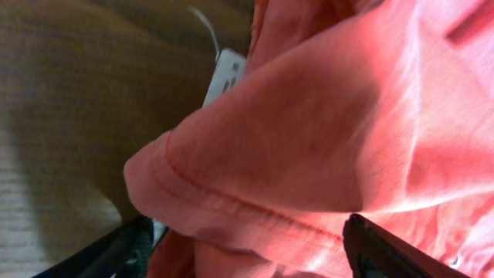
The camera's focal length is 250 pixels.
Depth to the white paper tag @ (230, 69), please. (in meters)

0.099

